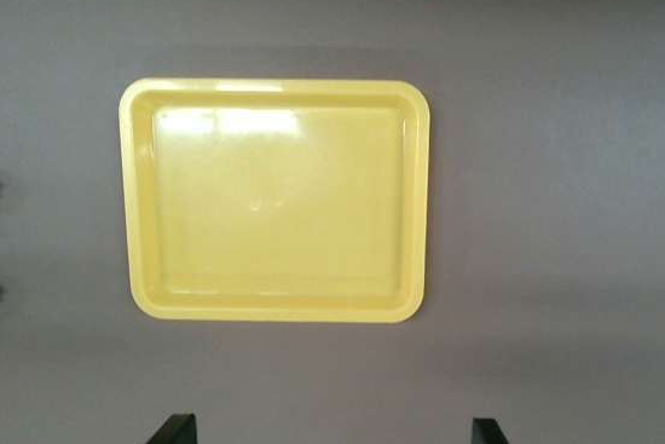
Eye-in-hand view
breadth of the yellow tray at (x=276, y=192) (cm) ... 33.4
